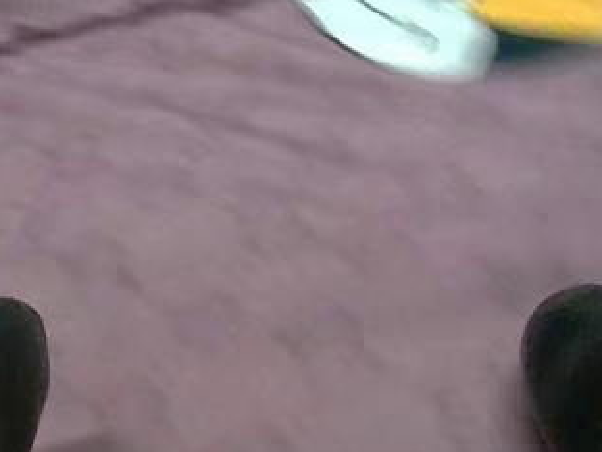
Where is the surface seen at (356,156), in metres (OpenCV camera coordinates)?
(0.010, -0.013, 0.151)

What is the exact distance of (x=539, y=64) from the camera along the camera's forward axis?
0.547 ft

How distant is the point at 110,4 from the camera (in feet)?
0.640

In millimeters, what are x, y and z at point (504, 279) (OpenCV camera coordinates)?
(32, 9, 127)

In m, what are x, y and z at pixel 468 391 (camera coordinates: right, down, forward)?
(0.024, 0.024, 0.114)

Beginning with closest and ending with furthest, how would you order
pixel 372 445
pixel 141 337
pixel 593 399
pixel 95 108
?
pixel 593 399 < pixel 372 445 < pixel 141 337 < pixel 95 108

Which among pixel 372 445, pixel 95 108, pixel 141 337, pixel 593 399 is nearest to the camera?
pixel 593 399

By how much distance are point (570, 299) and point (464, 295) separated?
0.084ft

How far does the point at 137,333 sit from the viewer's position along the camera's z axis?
13.1 cm

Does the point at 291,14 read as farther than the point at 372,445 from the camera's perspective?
Yes

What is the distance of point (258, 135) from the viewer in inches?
6.17

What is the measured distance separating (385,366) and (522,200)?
0.132 ft

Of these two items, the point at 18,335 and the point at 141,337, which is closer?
the point at 18,335

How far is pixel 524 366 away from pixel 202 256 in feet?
0.189

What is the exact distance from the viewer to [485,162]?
0.480 ft

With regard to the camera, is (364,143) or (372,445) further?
(364,143)

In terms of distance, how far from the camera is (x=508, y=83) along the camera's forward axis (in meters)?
0.163

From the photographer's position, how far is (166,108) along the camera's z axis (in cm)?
16.5

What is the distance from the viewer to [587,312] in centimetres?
9.5

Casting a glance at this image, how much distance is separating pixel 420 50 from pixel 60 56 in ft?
0.269

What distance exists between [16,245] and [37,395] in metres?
0.052

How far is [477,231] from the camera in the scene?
0.438 feet

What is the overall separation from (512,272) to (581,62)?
0.060m
